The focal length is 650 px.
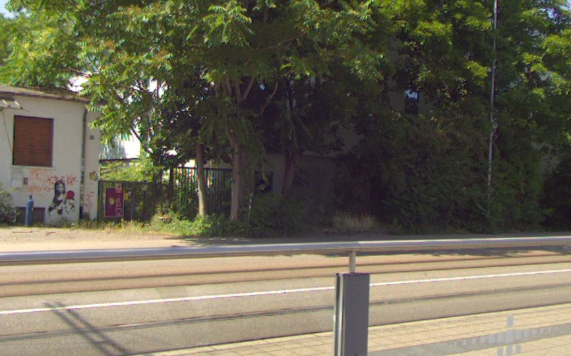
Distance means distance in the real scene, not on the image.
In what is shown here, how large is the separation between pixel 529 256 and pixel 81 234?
10.9 m

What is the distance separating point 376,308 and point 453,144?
17.6 meters

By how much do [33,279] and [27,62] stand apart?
14.6 meters

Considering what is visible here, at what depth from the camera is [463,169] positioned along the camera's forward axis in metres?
25.1

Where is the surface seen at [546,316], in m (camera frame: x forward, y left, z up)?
(6.68, -2.53, -1.31)

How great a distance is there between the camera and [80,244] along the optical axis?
14979 mm

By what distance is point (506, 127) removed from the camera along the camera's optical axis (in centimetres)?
2659

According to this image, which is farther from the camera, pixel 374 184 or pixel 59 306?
pixel 374 184

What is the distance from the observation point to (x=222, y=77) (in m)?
18.2

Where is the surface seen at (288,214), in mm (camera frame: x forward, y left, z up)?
(20294, -49, -1098)

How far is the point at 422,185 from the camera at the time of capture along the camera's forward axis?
23.6 metres

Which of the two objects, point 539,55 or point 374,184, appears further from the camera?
point 539,55

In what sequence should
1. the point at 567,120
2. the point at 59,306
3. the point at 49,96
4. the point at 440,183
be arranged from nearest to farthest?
the point at 59,306
the point at 49,96
the point at 440,183
the point at 567,120

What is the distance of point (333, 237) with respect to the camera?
1949 cm

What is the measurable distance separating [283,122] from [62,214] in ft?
26.9

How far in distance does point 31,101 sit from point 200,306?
53.2 ft

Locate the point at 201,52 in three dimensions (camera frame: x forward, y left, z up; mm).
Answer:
(15275, 2016, 2854)

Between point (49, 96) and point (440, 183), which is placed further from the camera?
point (440, 183)

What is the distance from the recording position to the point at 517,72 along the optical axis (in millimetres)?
25940

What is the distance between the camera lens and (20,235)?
16020 mm

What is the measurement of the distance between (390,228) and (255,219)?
17.7ft

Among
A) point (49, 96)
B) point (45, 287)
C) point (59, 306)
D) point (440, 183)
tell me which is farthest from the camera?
point (440, 183)

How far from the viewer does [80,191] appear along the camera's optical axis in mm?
22249
